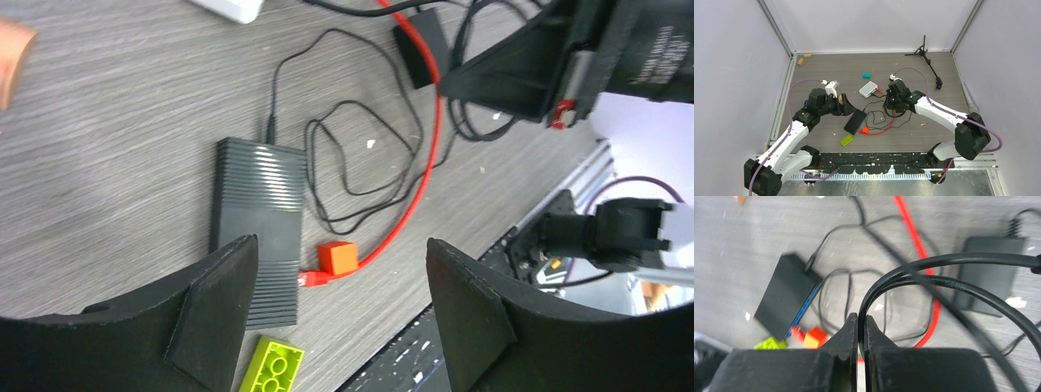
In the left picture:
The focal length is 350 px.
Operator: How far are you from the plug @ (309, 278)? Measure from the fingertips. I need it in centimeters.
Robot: Approximately 15.5 centimeters.
